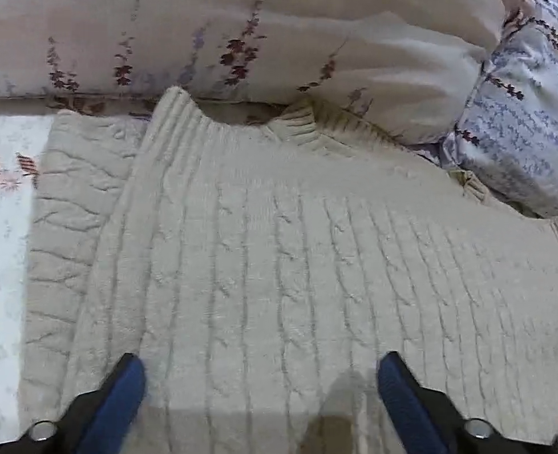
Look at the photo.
(1) Please tell me the depth of pixel column 357, row 5 as seen from the camera.
[A] 39mm [B] 354mm [C] 170mm [D] 82mm
Solution: C
(2) Which is nearer to the camera, would you say: pixel column 488, row 244 or pixel column 22, row 76?
[A] pixel column 488, row 244 [B] pixel column 22, row 76
Solution: B
(3) Less than 200mm between the lens and pixel column 11, row 270?
[A] Yes [B] No
Solution: A
(4) Report the depth value at pixel column 448, row 254.
[A] 185mm [B] 332mm
Solution: A
(5) does pixel column 203, row 220 exceed 70mm in distance from the camera
[A] No [B] Yes
Solution: B
(6) What's the distance to pixel column 299, row 18 from the camera position?
[A] 111mm [B] 170mm
Solution: B
